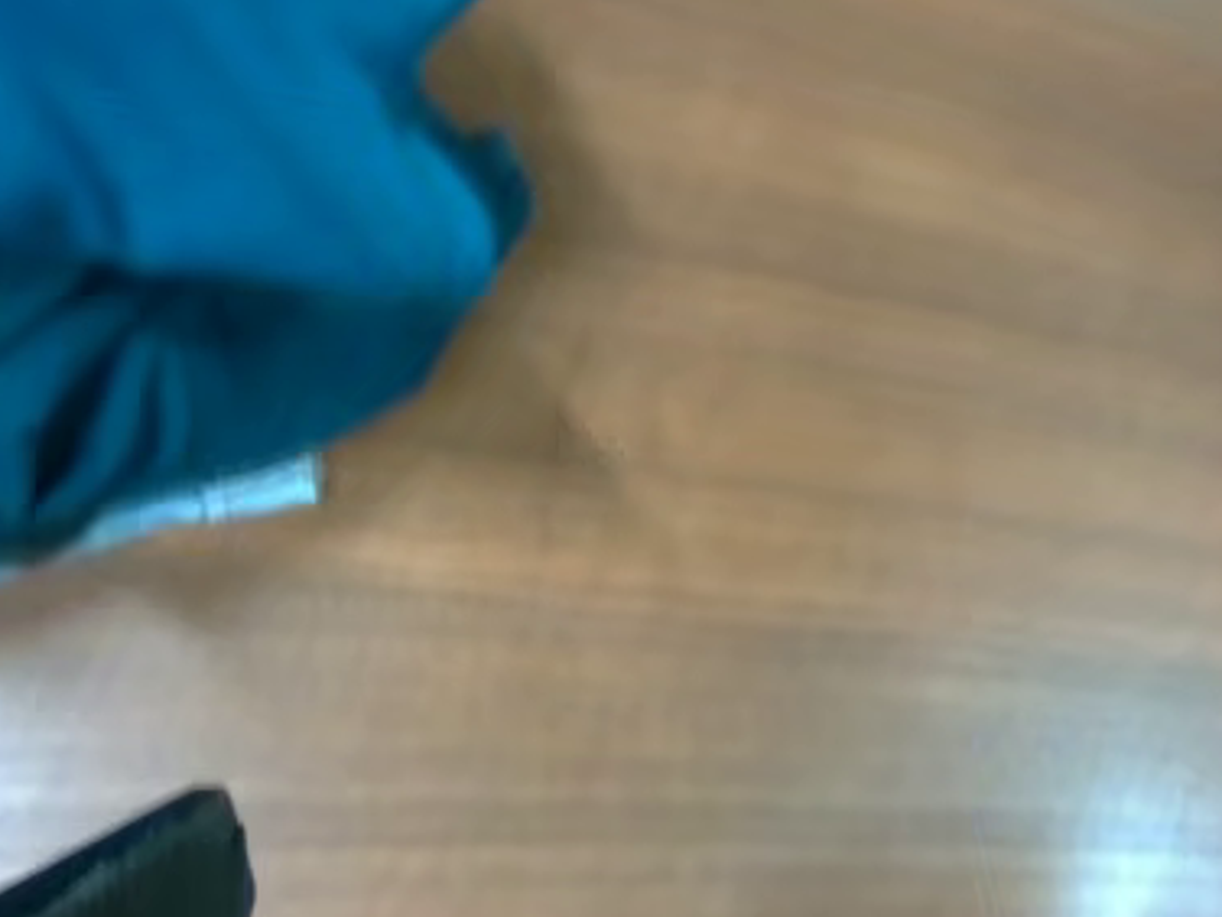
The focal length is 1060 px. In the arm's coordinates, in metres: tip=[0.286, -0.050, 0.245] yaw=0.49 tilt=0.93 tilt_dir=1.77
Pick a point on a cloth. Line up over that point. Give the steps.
Cloth: pixel (125, 225)
Spot straight below the gripper: (445, 907)
Gap right in the picture ≈ -0.103 m
Gap up in the picture ≈ 0.141 m
Picture right, in the arm's axes = (cos(yaw), sin(yaw)) = (cos(0.49), sin(0.49)) = (0.882, 0.471)
Picture up, in the arm's axes = (-sin(yaw), cos(yaw)) = (-0.471, 0.882)
Move = gap right × picture right + gap up × picture up = -0.103 × (0.882, 0.471) + 0.141 × (-0.471, 0.882) = (-0.157, 0.076) m
New position = tip + move = (0.286, -0.050) + (-0.157, 0.076) = (0.129, 0.026) m
Length of the move = √((-0.157)² + 0.076²) = 0.174 m
Lined up to begin with (within 0.02 m)? 0.174 ≥ 0.02, so no
